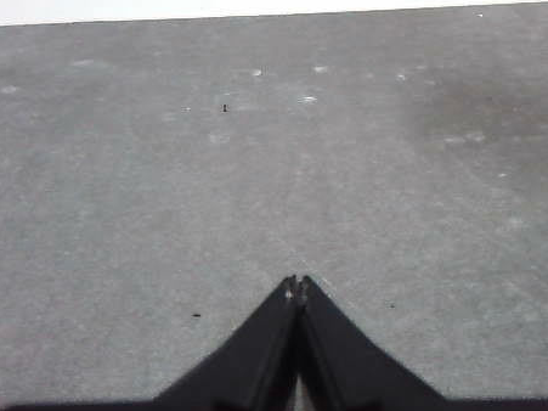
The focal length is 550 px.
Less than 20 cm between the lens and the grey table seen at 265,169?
No

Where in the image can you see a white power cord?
Not visible

